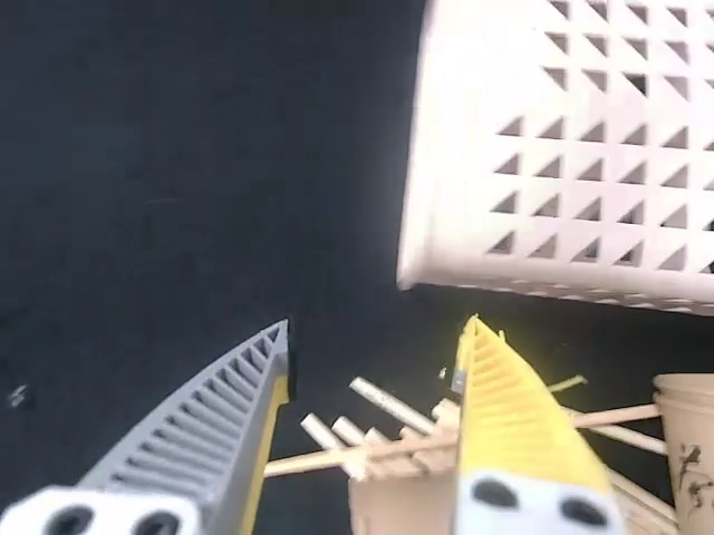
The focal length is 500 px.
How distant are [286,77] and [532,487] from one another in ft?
0.809

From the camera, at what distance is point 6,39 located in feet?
0.919

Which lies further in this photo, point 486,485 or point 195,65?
point 195,65

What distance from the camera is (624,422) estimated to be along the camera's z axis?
24.4cm

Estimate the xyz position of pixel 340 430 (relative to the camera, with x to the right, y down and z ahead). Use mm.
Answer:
(-7, 80, 247)

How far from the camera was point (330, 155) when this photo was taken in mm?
266

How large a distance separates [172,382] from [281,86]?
165mm

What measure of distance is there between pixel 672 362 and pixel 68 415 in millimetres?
302

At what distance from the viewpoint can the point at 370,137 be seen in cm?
26.6

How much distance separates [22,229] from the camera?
26.8 cm

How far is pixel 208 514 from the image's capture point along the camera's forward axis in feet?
0.248

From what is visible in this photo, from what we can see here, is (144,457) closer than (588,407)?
Yes

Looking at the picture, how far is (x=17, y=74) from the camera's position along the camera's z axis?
0.918ft

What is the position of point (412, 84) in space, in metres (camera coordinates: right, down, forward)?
(0.030, -0.097, 0.268)

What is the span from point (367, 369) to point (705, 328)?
16.9cm

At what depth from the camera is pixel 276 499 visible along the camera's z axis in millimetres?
245

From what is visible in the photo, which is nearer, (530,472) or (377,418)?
(530,472)

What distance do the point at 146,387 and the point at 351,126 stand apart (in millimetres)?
170

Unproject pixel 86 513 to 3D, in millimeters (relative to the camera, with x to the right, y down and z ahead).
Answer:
(-38, 34, 71)

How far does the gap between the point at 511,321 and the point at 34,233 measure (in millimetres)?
253

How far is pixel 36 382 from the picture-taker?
0.258 metres
